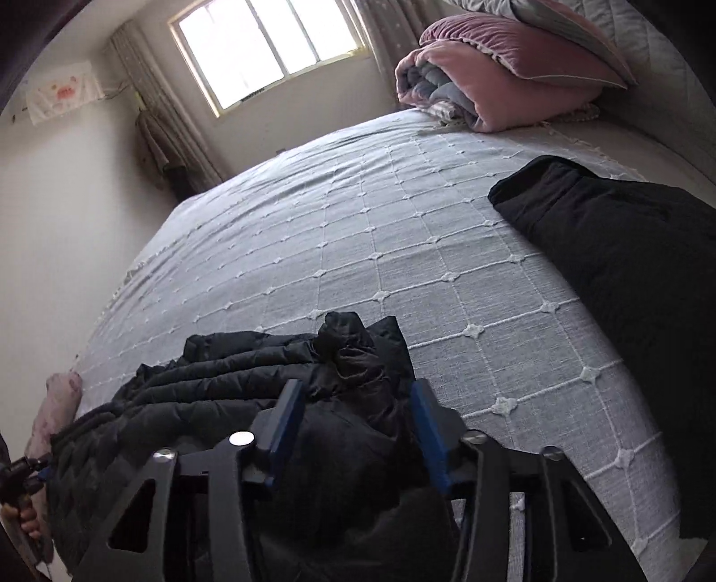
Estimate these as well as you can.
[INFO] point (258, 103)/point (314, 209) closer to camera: Point (314, 209).
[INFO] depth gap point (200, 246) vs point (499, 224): 34.5 cm.
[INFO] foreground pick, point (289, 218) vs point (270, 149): Point (289, 218).
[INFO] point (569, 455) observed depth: 12.5 cm.
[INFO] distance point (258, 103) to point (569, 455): 265.7 cm.
